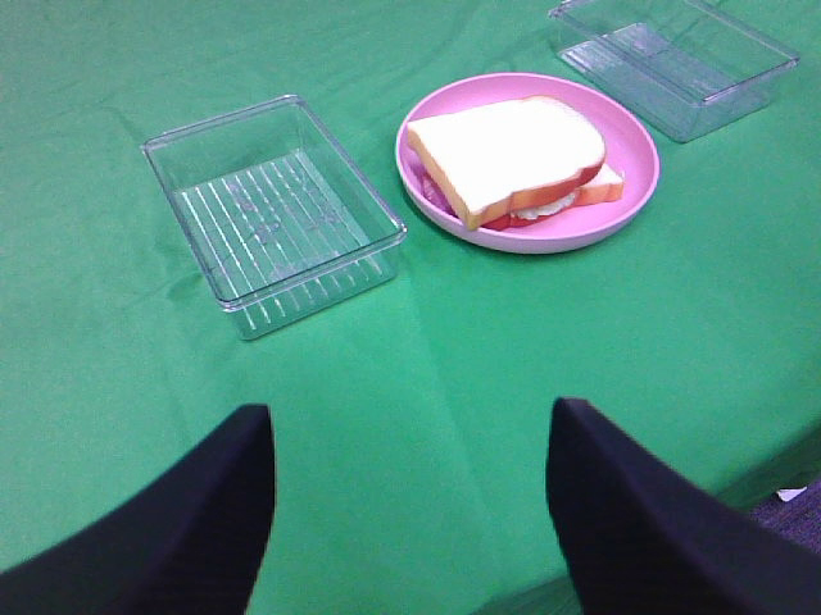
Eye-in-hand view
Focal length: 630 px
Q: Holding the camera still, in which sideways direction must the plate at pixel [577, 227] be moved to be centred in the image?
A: left
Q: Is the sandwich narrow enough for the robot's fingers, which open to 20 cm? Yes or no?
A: yes
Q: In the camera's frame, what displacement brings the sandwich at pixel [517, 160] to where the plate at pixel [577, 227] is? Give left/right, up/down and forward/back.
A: right: 4.8 cm, down: 5.0 cm, forward: 0.7 cm
